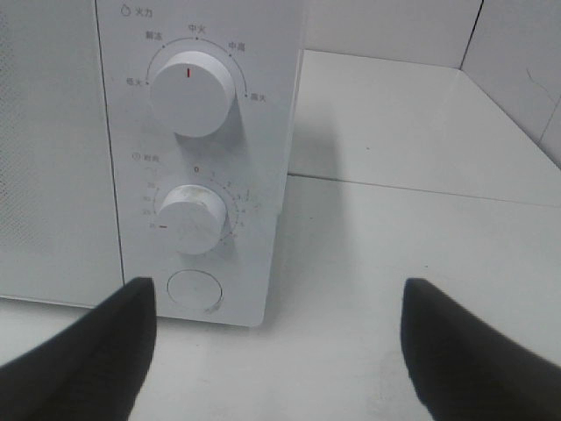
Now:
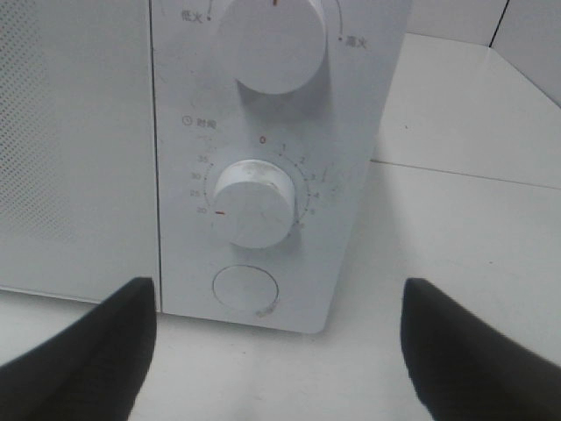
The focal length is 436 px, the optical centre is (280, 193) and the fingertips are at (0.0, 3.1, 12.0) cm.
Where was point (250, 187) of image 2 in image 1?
[185, 206]
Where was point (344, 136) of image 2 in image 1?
[259, 164]
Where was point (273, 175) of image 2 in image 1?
[205, 196]
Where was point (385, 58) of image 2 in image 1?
[281, 108]
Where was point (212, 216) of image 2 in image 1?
[157, 229]
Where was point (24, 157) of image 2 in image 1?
[8, 182]
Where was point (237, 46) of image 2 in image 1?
[164, 104]
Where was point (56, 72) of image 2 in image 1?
[32, 117]
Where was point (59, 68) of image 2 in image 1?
[34, 114]
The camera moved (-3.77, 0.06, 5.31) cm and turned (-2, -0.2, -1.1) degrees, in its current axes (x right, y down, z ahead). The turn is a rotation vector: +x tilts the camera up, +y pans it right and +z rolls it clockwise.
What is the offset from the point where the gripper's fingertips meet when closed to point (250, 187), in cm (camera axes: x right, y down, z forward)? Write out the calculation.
Same point in image 1: (185, 206)
Lens distortion: small
Corrected for the turn = (185, 206) rotated by (2, 0.2, 1.1) degrees = (187, 189)
Shift in x = 187 − 250 = -63 px
Pixels from centre = 187 − 280 = -93 px
Depth = (focal length × move right − pixels from centre × move ahead) / shift = (436 × (-3.77) − (-93) × 5.31) / (-63) = (-1643.72 − (-493.83)) / (-63) = -1149.89 / (-63) = 18.3 cm
Right of the camera = (x − centre x) × depth / focal length = (250 − 280) × 18.3 / 436 = -1.3 cm
Down from the camera = (y − centre y) × depth / focal length = (187 − 193) × 18.3 / 436 = -0.3 cm
From the fingertips = (right, down, depth) − fingertips = (-1.3, -0.3, 18.3) − (0.0, 3.1, 12.0) = (-1.3, -3.4, 6.3) cm
Would closing now pinch that exact spot? no
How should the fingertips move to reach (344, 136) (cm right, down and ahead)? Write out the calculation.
Same point in image 1: (259, 164)
Lens distortion: small
Corrected for the turn = (259, 164) rotated by (2, 0.2, 1.1) degrees = (261, 148)
Shift in x = 261 − 344 = -83 px
Pixels from centre = 261 − 280 = -19 px
Depth = (focal length × move right − pixels from centre × move ahead) / shift = (436 × (-3.77) − (-19) × 5.31) / (-83) = (-1643.72 − (-100.89)) / (-83) = -1542.83 / (-83) = 18.6 cm
Right of the camera = (x − centre x) × depth / focal length = (344 − 280) × 18.6 / 436 = 2.7 cm
Down from the camera = (y − centre y) × depth / focal length = (136 − 193) × 18.6 / 436 = -2.4 cm
From the fingertips = (right, down, depth) − fingertips = (2.7, -2.4, 18.6) − (0.0, 3.1, 12.0) = (2.7, -5.5, 6.6) cm
Would closing now pinch that exact spot? no
